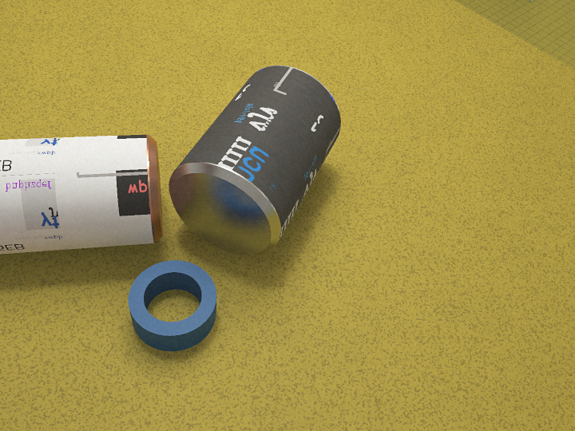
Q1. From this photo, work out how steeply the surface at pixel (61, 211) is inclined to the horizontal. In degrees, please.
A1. Roughly 58°.

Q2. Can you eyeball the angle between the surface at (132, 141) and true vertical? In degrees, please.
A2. Roughly 73°.

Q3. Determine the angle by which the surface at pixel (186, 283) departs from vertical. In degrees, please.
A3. Roughly 0°.

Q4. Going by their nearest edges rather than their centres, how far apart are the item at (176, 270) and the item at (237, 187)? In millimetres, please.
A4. Roughly 26 mm.

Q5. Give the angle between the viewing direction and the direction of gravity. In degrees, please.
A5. Roughly 39°.

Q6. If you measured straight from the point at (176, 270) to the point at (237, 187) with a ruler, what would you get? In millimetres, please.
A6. Roughly 63 mm.

